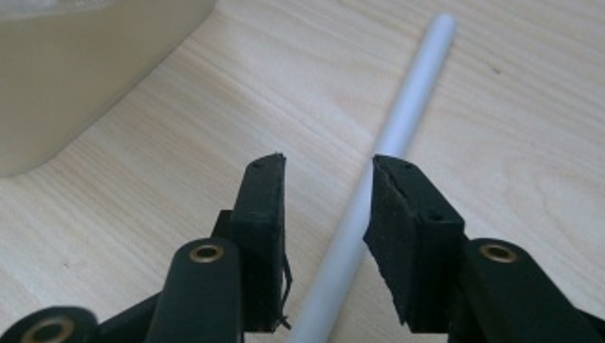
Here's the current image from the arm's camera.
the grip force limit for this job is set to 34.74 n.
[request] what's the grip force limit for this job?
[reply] 34.74 n
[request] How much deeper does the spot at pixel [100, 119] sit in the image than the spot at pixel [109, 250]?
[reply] 2.3 cm
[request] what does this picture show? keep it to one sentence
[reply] an open black gripper over a light wooden surface, with a pale rod lying on it and part of a beige container in the corner.
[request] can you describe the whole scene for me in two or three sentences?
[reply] a pale, slim rod lies at an angle on a light wood-grain surface. two black gripper jaws reach in from the bottom with the rod running behind them. part of a beige, rounded-corner container shows in the top left.
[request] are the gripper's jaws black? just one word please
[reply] yes
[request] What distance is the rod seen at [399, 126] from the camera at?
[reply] 16.9 cm
